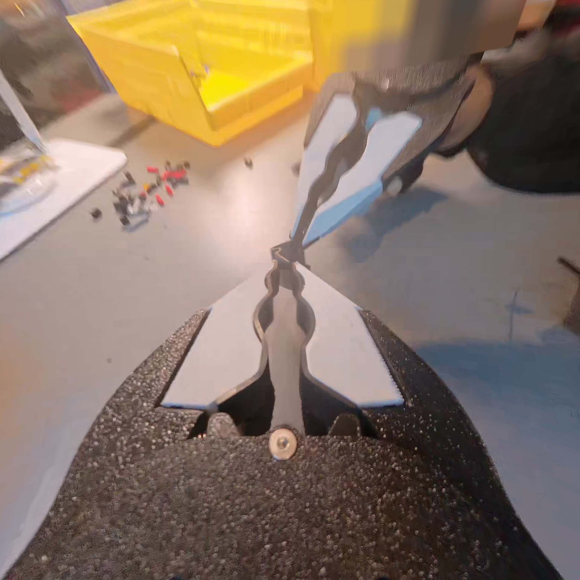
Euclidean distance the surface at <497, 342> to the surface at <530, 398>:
1.4 inches
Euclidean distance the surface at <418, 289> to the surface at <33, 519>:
11.3 inches
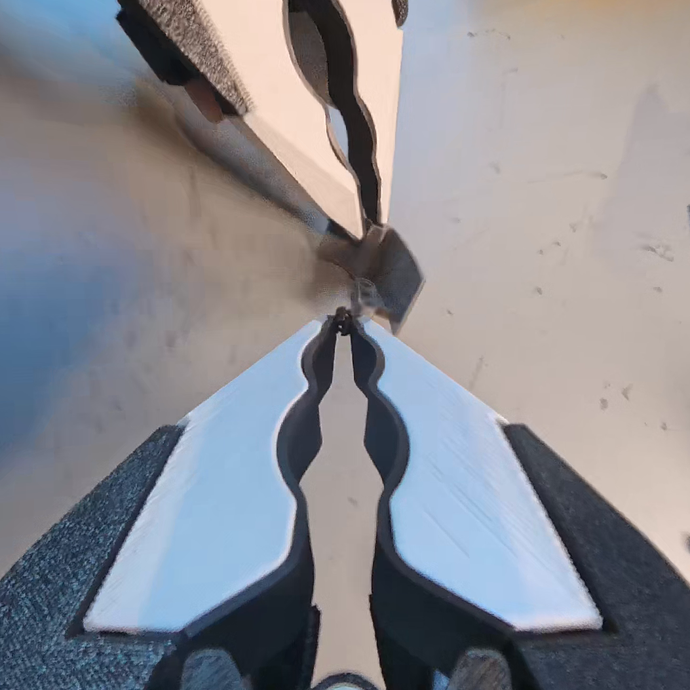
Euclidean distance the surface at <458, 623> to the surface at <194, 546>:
1.4 inches
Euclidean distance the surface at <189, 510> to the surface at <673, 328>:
9.1 inches
